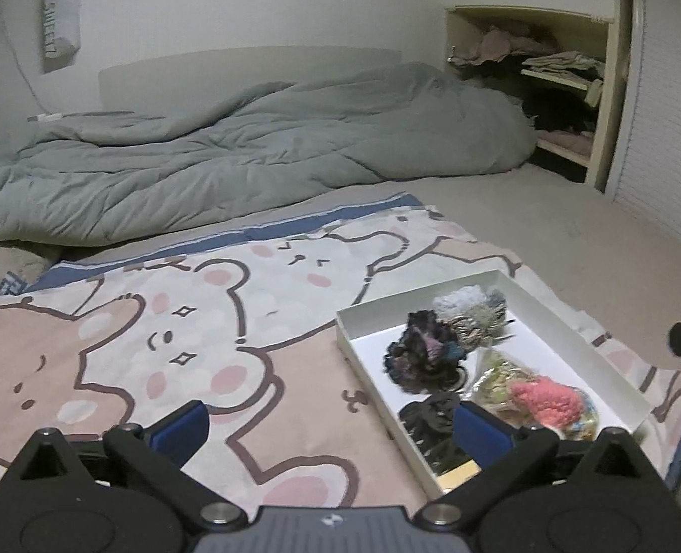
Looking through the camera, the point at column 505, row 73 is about 47.2 in away.
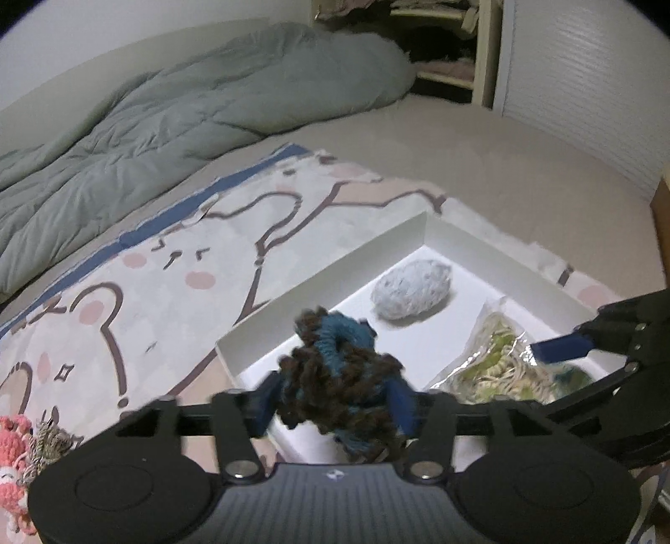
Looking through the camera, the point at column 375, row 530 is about 1.7 in away.
